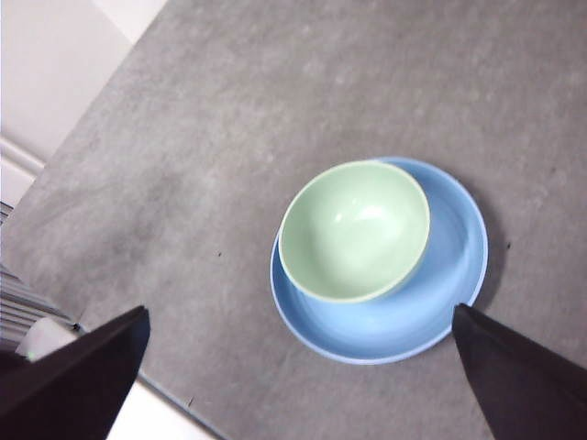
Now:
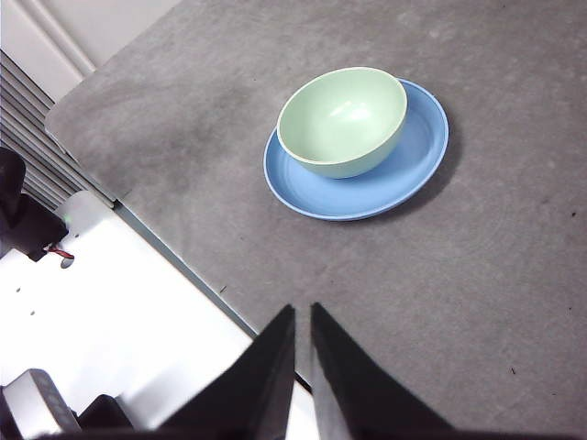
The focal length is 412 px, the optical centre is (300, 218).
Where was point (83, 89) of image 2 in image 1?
[22, 208]
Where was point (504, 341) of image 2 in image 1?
[468, 402]
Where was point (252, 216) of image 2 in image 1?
[205, 313]
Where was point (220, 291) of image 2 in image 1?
[189, 404]
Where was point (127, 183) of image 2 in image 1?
[80, 303]
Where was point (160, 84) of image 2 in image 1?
[95, 187]
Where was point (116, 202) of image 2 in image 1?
[75, 325]
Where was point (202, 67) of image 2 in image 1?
[130, 160]
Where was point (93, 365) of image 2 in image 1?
out of view
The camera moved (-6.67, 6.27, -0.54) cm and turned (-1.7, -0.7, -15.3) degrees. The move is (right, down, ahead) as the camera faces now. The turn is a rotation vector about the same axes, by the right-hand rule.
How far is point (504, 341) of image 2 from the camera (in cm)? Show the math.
In image 1: (468, 402)
Lens distortion: small
Corrected for the turn = (468, 402) rotated by (1.7, 0.7, 15.3) degrees = (419, 426)
Parallax in x = 419 - 504 = -85 px
Pixels from centre = 419 - 300 = 119 px
Depth = (focal length · move right - pixels from centre · move ahead) / parallax = (412 · (-6.67) - 119 · (-0.54)) / (-85) = (-2748.04 - (-64.26)) / (-85) = -2683.78 / (-85) = 31.6 cm
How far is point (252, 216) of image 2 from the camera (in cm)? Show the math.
In image 1: (205, 313)
Lens distortion: small
Corrected for the turn = (205, 313) rotated by (1.7, 0.7, 15.3) degrees = (191, 273)
Parallax in x = 191 - 252 = -61 px
Pixels from centre = 191 - 300 = -109 px
Depth = (focal length · move right - pixels from centre · move ahead) / parallax = (412 · (-6.67) - (-109) · (-0.54)) / (-61) = (-2748.04 - 58.86) / (-61) = -2806.9 / (-61) = 46.0 cm
